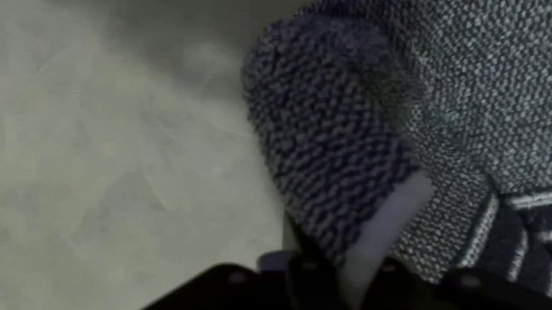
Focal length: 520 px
Q: Which would the camera see as farther away: the spot at (346, 106) or the spot at (354, 280)?
A: The spot at (346, 106)
Q: Which would the camera see as farther away: the spot at (196, 186) or the spot at (527, 290)?
A: The spot at (196, 186)
Q: Which would the camera see as farther away: the spot at (204, 33) or the spot at (471, 195)?
A: The spot at (204, 33)
Q: the depth at the spot at (504, 269)?
A: 234 mm
